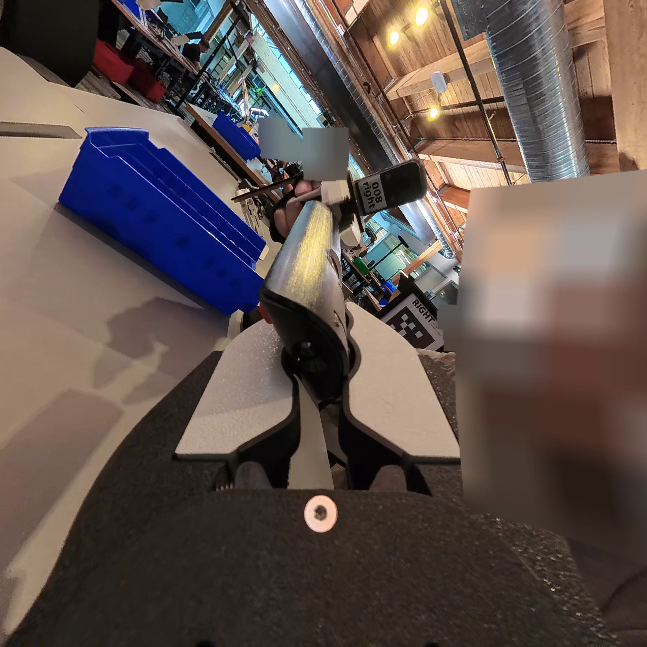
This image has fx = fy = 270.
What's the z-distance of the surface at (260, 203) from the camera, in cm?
Estimated at 158.0 cm.
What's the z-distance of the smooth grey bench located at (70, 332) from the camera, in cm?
Estimated at 25.0 cm.
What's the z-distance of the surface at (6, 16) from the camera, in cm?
Estimated at 74.5 cm.
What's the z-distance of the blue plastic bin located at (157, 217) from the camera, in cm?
Estimated at 36.6 cm.
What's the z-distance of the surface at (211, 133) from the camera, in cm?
Estimated at 156.9 cm.
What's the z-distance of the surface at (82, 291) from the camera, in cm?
Estimated at 28.9 cm.
